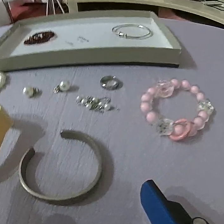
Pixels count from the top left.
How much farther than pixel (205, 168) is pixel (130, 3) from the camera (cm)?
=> 57.8
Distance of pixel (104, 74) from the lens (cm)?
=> 24.4
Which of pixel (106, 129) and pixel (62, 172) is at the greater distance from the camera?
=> pixel (106, 129)
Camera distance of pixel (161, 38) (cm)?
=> 32.5
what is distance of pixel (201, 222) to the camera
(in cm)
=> 7.2
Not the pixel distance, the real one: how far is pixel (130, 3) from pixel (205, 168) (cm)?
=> 76.4
